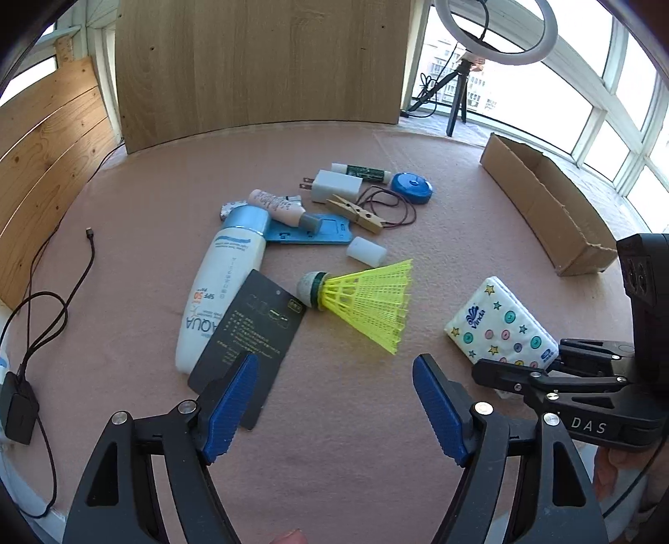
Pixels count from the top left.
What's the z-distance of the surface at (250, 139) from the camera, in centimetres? Estimated at 34.6 centimetres.
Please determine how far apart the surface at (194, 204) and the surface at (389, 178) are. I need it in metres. It comes to 0.230 metres.
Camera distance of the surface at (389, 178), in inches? The depth is 11.1 inches.
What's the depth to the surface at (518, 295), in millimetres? It's 216 millimetres away.
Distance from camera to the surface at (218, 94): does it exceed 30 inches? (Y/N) N
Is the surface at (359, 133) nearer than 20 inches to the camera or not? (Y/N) Y
